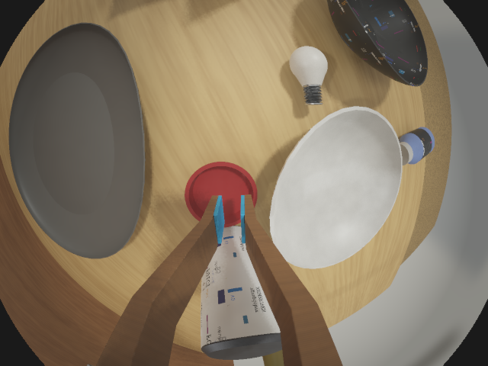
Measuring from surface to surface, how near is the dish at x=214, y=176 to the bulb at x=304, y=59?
8 centimetres.
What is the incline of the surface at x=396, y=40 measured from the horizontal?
53°.
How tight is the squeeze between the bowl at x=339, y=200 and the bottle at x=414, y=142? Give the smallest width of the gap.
3 centimetres.
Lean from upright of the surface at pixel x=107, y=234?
63°.
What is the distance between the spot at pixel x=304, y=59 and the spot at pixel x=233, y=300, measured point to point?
18 centimetres.
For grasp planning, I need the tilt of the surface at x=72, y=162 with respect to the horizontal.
0°.
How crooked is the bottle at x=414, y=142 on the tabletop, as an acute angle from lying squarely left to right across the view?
19°.
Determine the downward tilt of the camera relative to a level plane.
67°.
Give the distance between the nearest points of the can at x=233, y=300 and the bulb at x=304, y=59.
13 centimetres.
